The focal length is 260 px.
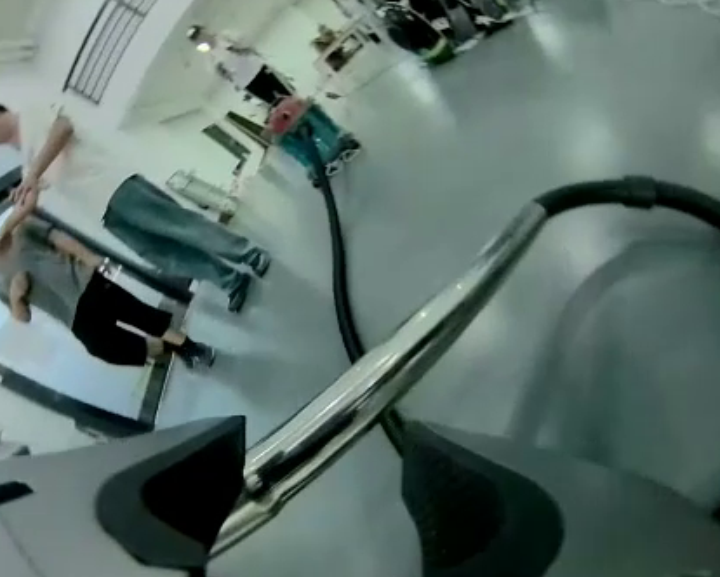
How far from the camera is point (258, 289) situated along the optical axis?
1.30m

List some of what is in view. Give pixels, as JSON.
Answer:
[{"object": "wand", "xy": [378, 358]}]

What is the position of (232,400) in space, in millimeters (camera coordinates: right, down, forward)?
(-498, 451, 910)

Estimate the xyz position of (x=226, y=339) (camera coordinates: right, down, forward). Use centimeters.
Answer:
(-70.8, 27.8, 127.0)

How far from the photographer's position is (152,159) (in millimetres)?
3085

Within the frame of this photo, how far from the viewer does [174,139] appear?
387.4cm

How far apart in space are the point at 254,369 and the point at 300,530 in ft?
1.97

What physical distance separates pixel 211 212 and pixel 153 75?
2616 millimetres

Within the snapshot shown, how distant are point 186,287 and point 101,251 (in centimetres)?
108.6

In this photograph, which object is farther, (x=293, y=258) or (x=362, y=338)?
(x=293, y=258)

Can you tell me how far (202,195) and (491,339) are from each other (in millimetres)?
4225

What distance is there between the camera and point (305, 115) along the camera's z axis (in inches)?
46.46

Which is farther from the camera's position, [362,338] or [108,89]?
[108,89]

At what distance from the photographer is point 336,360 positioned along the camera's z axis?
0.66m

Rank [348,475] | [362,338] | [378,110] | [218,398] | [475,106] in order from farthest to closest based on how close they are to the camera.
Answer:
[378,110] > [218,398] > [475,106] > [362,338] > [348,475]

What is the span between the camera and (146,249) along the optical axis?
1017 millimetres

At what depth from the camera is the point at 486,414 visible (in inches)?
15.42

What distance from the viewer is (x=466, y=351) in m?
0.47
